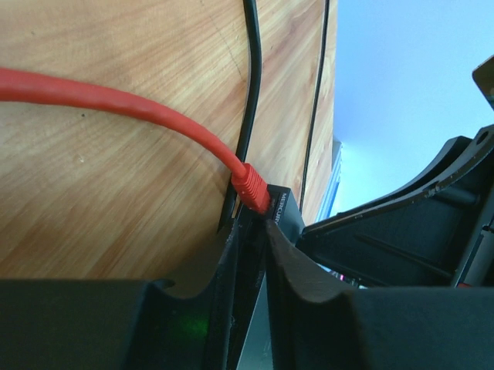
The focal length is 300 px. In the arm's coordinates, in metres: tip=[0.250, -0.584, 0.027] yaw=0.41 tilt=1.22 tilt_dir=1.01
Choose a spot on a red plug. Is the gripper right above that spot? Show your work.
Red plug: pixel (251, 188)
Going straight down, the gripper lands at: (246, 227)
Error right in the picture ~ -0.005 m
Error up in the picture ~ 0.023 m
Picture right, in the arm's axes = (cos(yaw), sin(yaw)) = (cos(0.41), sin(0.41)) = (0.917, 0.399)
Picture up, in the arm's axes = (-sin(yaw), cos(yaw)) = (-0.399, 0.917)
Move = error right * picture right + error up * picture up = -0.005 * (0.917, 0.399) + 0.023 * (-0.399, 0.917) = (-0.014, 0.019) m
Target = tip + move = (0.250, -0.584) + (-0.014, 0.019) = (0.236, -0.565) m
Length of the move = sqrt((-0.014)**2 + 0.019**2) = 0.024 m
Lined up (within 0.02 m)? 0.024 >= 0.02, so no
